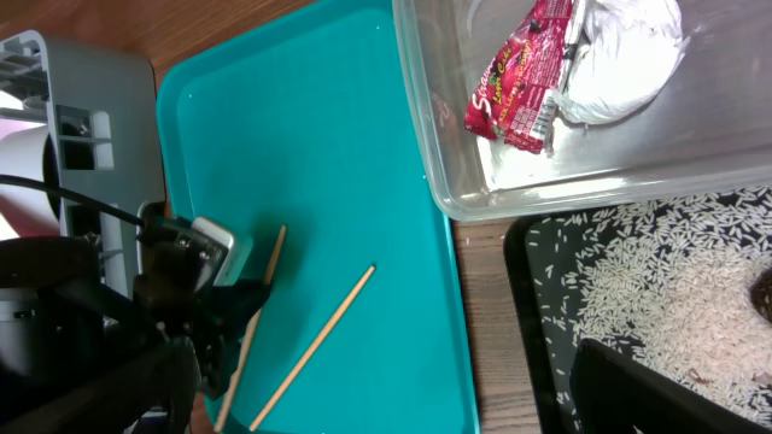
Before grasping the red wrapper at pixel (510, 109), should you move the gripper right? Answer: yes
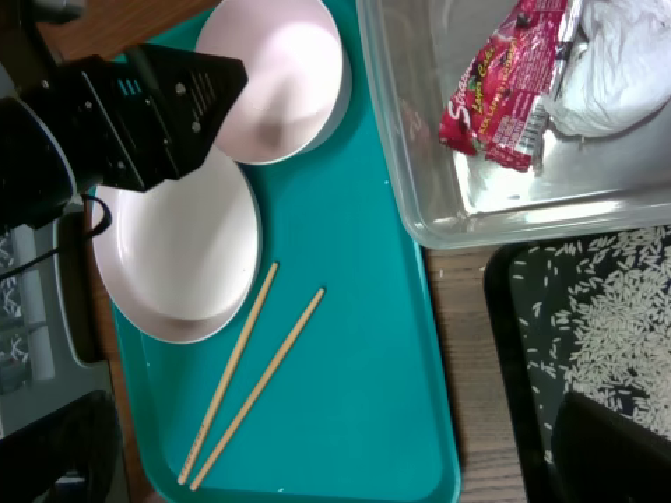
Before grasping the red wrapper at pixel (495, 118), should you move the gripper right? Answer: yes
